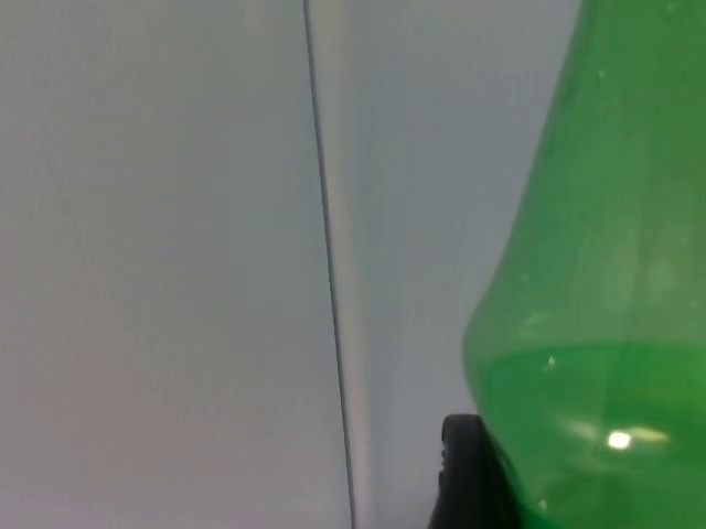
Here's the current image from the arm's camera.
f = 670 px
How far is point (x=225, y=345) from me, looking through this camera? Estimated at 30.4 centimeters.
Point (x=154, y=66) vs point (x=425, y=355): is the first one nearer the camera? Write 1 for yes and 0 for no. 1
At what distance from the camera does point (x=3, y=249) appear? Roughly 24.7 centimeters from the viewpoint.
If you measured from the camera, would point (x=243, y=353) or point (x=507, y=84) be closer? Point (x=243, y=353) is the nearer one.
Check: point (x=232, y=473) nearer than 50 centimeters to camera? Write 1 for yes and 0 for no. 1
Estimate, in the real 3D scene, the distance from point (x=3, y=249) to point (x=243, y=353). 10.8 centimeters or so.
